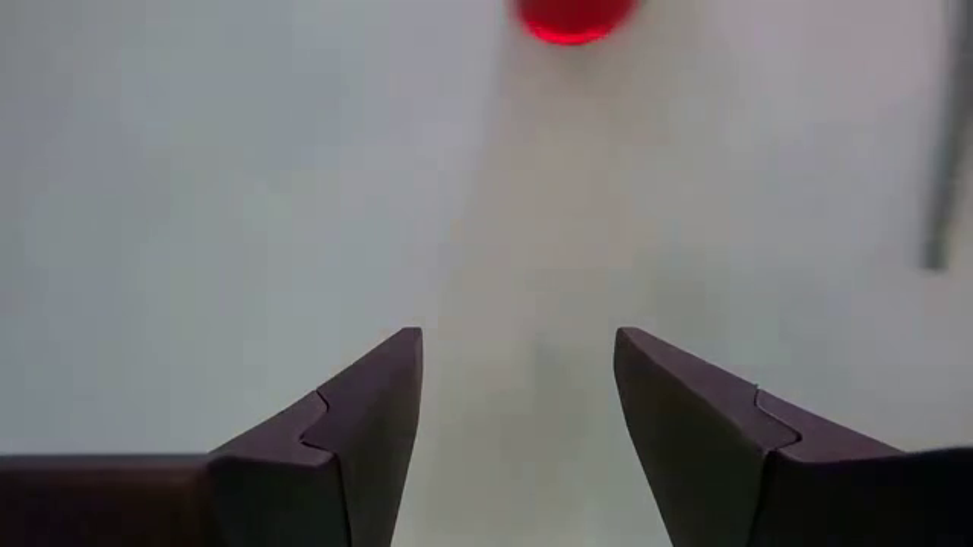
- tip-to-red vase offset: 2 cm right / 8 cm up / 13 cm forward
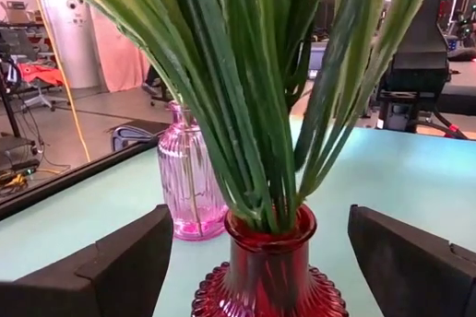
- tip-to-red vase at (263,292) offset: 0 cm left / 2 cm down / 2 cm back
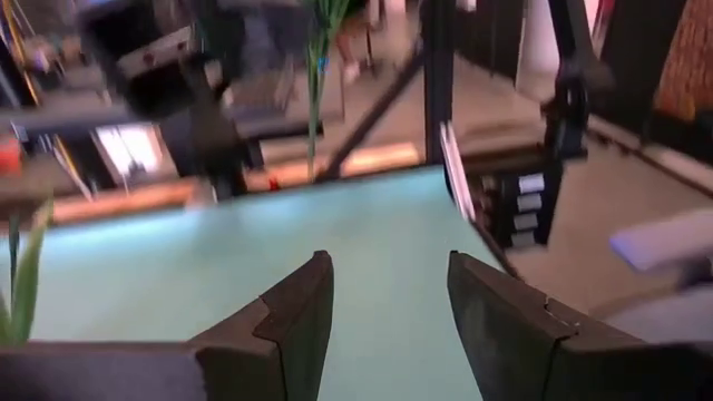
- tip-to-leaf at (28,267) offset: 18 cm left / 4 cm down / 7 cm forward
